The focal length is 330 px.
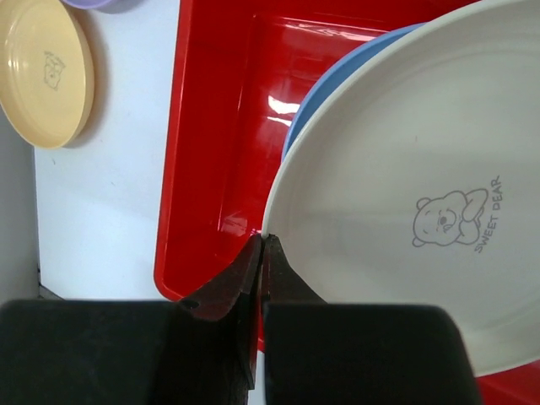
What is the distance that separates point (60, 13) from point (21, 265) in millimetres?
444

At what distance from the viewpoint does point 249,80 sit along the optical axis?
1.031 ft

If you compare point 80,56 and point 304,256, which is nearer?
point 304,256

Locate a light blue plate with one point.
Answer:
(332,89)

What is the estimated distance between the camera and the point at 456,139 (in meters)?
0.15

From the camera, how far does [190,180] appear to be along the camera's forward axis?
1.003ft

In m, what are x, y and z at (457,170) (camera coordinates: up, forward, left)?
(0.013, 0.152, -0.083)

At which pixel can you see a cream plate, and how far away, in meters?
(396, 176), 0.154 meters

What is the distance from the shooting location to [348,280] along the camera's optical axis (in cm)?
17.8

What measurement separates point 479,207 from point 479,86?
0.189 feet

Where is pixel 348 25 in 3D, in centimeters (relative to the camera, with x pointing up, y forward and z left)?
(14.2, 26.8, -5.8)

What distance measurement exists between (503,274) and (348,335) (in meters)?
0.18

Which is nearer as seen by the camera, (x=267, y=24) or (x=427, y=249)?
(x=427, y=249)

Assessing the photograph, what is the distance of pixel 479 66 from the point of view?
130 mm

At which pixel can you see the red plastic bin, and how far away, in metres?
(215, 152), 0.321 metres

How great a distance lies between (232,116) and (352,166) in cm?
19.7

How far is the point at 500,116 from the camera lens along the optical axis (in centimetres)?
14.1

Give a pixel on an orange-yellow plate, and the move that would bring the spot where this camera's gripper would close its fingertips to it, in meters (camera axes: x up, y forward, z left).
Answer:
(42,67), offset (0.200, 0.298, 0.315)

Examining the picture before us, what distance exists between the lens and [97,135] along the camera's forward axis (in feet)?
1.42

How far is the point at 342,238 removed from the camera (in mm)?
170
